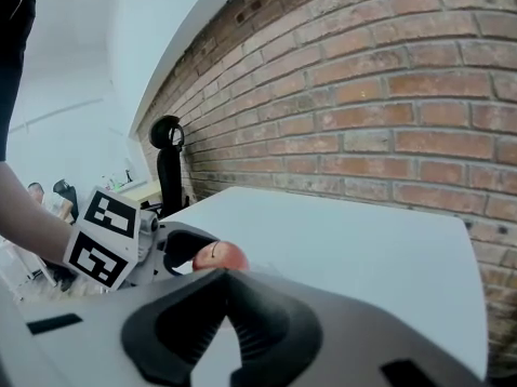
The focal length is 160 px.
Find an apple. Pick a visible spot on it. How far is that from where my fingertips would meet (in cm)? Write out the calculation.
Where the fingertips would meet: at (225, 268), depth ≈ 10.7 cm
Apple: at (224, 254), depth ≈ 19.9 cm
Ahead = object depth − fingertip depth = 19.9 − 10.7 = 9.2 cm
Right of the fingertips ≈ -0.7 cm
Down from the fingertips ≈ 2.7 cm
Straight-line distance = √(ahead² + right² + down²) = √(9.2² + (-0.7)² + 2.7²) = 9.6 cm
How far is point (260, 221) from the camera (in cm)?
42.5
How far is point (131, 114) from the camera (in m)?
1.33
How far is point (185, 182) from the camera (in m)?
1.20
